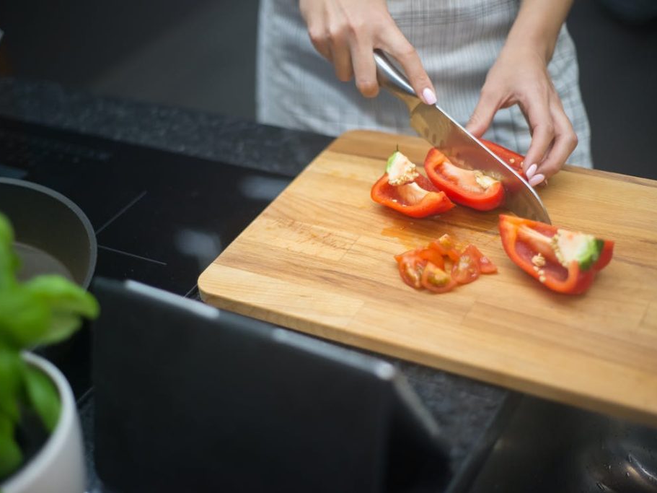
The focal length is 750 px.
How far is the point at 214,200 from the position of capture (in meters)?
1.19

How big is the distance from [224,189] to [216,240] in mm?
146

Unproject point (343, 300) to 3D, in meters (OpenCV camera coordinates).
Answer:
(0.02, 0.07, 0.90)

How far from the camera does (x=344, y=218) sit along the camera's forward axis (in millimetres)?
1076

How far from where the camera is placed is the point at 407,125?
1.46 m

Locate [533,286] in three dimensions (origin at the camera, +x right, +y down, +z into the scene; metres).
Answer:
(0.25, 0.05, 0.91)

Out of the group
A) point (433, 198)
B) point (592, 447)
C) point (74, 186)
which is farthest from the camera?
point (74, 186)

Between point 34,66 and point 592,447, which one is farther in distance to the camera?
point 34,66

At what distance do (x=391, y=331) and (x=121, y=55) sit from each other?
9.03 ft

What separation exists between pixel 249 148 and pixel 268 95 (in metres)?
0.34

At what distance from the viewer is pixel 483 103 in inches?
46.0

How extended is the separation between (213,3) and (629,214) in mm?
2695

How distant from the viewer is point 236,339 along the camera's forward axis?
0.62 metres

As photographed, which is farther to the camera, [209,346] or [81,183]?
[81,183]

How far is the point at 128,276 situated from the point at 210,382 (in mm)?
407

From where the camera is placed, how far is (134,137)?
1.40 metres

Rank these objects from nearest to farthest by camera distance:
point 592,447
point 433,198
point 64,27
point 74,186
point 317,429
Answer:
1. point 317,429
2. point 592,447
3. point 433,198
4. point 74,186
5. point 64,27

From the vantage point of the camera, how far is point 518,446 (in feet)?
2.74

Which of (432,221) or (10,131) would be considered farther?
(10,131)

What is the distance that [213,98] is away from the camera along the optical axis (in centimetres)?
325

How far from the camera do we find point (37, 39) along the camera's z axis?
298cm

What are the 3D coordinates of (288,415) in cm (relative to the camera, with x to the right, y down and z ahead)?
(-3, 14, 61)

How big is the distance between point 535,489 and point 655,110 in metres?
1.60
